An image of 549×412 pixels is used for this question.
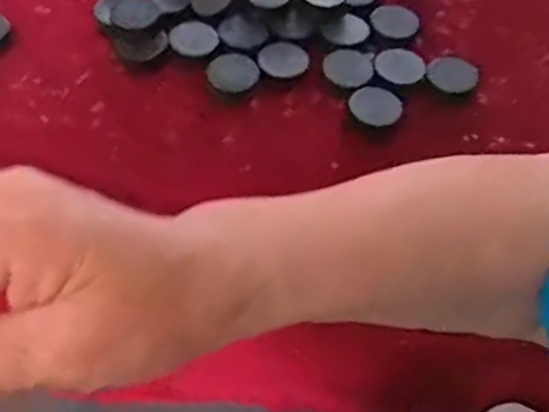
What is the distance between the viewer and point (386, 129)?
457 mm

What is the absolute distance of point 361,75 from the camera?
483 millimetres

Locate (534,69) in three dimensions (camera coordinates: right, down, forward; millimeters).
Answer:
(184, -97, 538)

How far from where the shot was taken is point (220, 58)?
490mm

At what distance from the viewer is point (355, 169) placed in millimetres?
444

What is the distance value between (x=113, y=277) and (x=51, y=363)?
29mm

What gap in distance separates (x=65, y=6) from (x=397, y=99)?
0.237 meters

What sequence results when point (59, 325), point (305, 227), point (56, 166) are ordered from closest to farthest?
point (59, 325) → point (305, 227) → point (56, 166)

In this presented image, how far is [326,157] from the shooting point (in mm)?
448

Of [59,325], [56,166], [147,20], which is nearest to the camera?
[59,325]

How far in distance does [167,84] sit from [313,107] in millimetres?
94

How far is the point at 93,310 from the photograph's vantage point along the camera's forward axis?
0.211 m

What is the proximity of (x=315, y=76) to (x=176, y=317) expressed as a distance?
279mm

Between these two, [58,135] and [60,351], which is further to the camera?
[58,135]

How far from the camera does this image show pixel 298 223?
0.991 ft

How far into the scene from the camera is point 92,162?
0.440 meters

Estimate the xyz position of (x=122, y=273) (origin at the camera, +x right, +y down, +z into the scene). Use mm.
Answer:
(-45, 20, 223)

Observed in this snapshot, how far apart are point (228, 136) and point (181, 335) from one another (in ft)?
0.807

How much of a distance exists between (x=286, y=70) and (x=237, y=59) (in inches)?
1.29

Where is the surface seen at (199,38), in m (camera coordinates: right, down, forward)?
(-0.049, -0.110, 0.496)

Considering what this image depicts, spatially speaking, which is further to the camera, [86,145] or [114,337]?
[86,145]

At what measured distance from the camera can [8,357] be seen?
20.8 centimetres

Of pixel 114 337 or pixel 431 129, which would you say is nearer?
pixel 114 337
